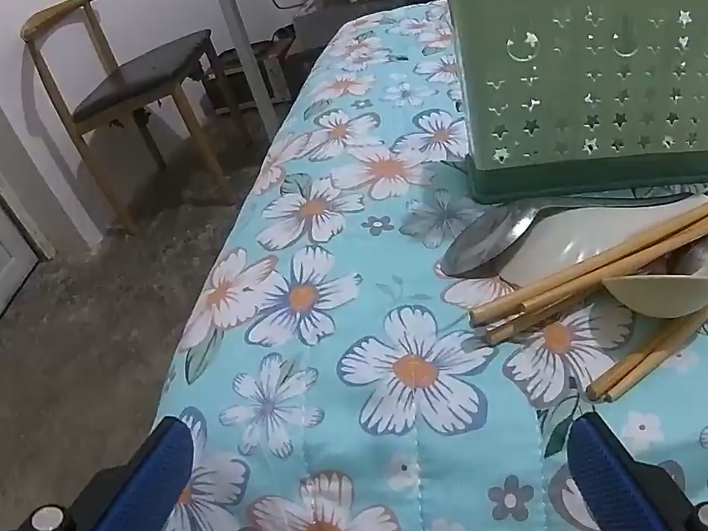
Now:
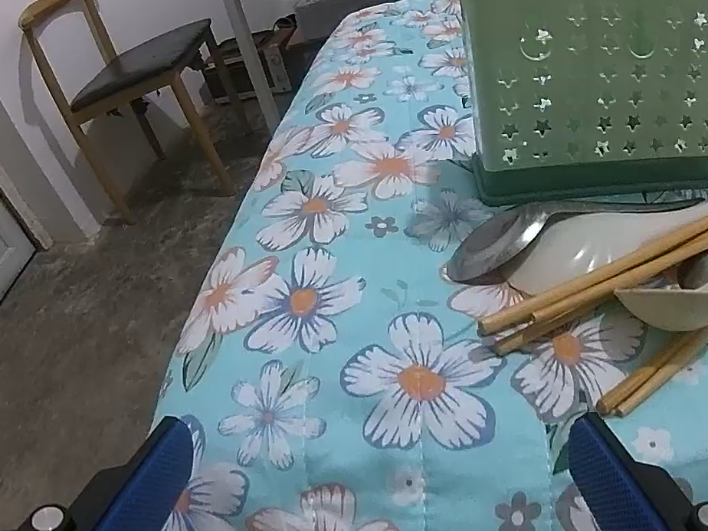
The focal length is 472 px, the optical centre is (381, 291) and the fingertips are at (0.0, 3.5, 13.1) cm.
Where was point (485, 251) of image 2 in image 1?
[477, 246]
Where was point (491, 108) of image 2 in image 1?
[481, 109]
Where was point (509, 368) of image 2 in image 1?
[501, 356]
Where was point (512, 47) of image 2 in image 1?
[500, 49]
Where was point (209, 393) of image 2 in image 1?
[211, 386]
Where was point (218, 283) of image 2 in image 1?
[220, 281]
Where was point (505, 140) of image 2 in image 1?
[495, 140]
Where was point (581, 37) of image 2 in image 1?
[566, 38]
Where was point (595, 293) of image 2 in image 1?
[584, 283]
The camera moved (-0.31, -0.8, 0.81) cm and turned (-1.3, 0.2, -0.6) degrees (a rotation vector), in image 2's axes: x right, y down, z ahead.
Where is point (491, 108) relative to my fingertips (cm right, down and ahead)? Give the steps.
Same point in image 1: (481, 109)
Lens distortion: large, but it has little effect on this depth
With the camera's turn undone = (481, 109) rotated by (1.3, -0.2, 0.6) degrees = (482, 98)
Parallax in y = 98 - 108 = -10 px
Pixels from centre = 98 - 291 = -193 px
Depth = (focal length * move down - pixels from centre * move ahead) / parallax = (472 * (-0.8) - (-193) * 0.81) / (-10) = (-377.6 - (-156.33)) / (-10) = -221.27 / (-10) = 22.1 cm
Right of the camera: about 5.6 cm
Down from the camera: about -9.3 cm
From the fingertips = (right, down, depth) - fingertips = (5.6, -9.3, 22.1) - (0.0, 3.5, 13.1) = (5.6, -12.8, 9.0) cm
Between the fingers? no
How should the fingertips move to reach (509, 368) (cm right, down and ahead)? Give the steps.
Same point in image 1: (501, 356)
Lens distortion: small
With the camera's turn undone = (501, 356) rotated by (1.3, -0.2, 0.6) degrees = (498, 346)
Parallax in y = 346 - 368 = -22 px
Pixels from centre = 346 - 291 = 55 px
Depth = (focal length * move down - pixels from centre * move ahead) / parallax = (472 * (-0.8) - 55 * 0.81) / (-22) = (-377.6 - 44.55) / (-22) = -422.15 / (-22) = 19.2 cm
Right of the camera: about 5.4 cm
Down from the camera: about 3.2 cm
From the fingertips = (right, down, depth) - fingertips = (5.4, 3.2, 19.2) - (0.0, 3.5, 13.1) = (5.4, -0.3, 6.1) cm
Between the fingers? no
